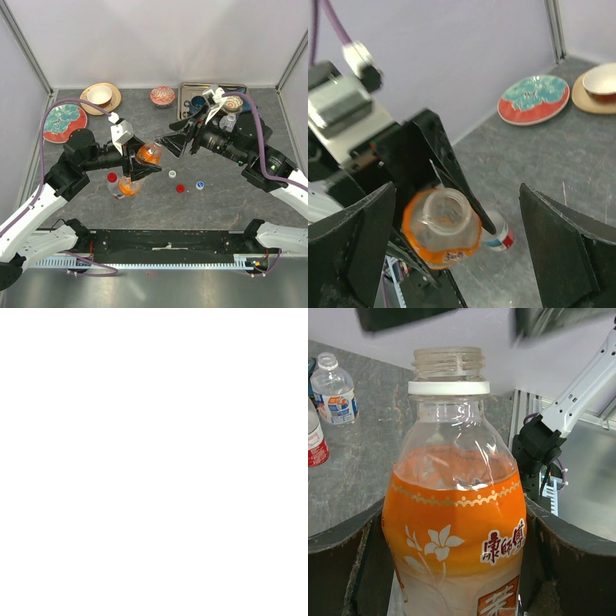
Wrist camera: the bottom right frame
**Planning a pinch grasp: is the blue-label bottle at (x=334, y=388) narrower than the 20 cm finger gap? Answer yes or no.**
Yes.

**Which is the far one, the orange bottle at (x=454, y=526) or the blue-label bottle at (x=334, y=388)?**
The blue-label bottle.

**How far does the blue-label bottle at (x=334, y=388) extend at its longest?**
13.1 cm.

